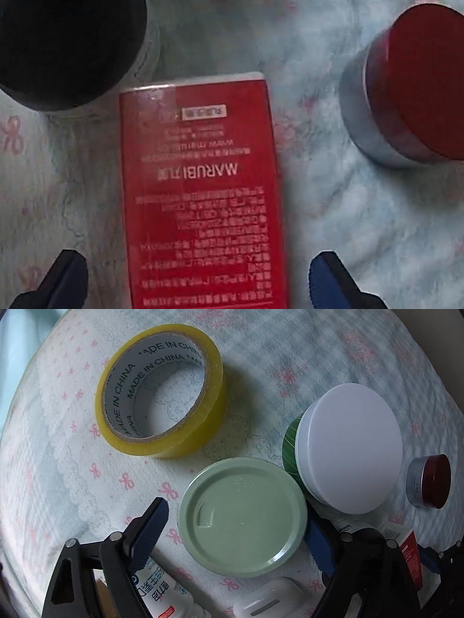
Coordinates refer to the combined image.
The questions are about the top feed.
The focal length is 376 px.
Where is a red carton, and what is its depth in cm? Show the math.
Position in the image: (204, 232)
Edge pixels: (127, 267), (284, 253)
Size in pixels = √((284 − 127)² + (267 − 253)²) = 158 px
Actual size ≈ 4.0 cm
Distance = focal length × actual size / size in pixels = 376 × 4.0 / 158 = 9.5 cm
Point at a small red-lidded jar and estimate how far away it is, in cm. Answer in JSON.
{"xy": [432, 86], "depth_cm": 9.7}
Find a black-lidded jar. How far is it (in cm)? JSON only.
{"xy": [62, 23], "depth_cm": 9.4}
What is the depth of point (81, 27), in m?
0.094
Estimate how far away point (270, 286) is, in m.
0.091
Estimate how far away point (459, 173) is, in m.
0.129
